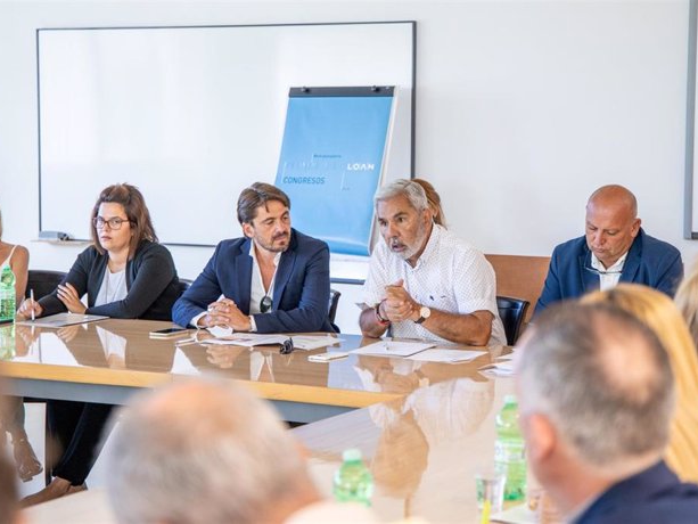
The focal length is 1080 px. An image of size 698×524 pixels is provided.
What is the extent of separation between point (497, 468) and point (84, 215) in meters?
5.27

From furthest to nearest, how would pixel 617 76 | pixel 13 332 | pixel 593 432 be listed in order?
pixel 617 76
pixel 13 332
pixel 593 432

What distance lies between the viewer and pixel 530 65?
607 centimetres

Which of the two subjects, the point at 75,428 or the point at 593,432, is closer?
the point at 593,432

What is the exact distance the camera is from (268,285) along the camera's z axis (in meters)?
4.73

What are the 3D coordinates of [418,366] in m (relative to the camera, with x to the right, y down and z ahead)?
(0.24, 0.35, 3.65)

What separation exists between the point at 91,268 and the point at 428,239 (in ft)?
5.68

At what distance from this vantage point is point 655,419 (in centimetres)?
137

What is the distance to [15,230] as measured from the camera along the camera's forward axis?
24.1 feet

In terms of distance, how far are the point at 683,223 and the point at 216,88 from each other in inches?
115

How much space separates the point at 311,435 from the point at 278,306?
2004 mm

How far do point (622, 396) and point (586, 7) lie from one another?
494 centimetres

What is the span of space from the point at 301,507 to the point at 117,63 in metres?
6.31

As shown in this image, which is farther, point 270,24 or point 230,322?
point 270,24

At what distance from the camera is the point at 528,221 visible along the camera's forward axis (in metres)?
6.13

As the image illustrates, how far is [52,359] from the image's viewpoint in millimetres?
3777

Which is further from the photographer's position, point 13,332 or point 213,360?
point 13,332

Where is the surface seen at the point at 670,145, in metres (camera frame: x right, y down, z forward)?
(1.73, -0.63, 5.83)

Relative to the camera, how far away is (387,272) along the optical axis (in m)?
4.61

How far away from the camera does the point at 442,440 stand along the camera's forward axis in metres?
2.65

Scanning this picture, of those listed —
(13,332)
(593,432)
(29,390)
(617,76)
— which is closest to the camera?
(593,432)

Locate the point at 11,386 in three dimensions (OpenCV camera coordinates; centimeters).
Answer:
(-117, 43, 374)

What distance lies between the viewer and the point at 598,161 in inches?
235
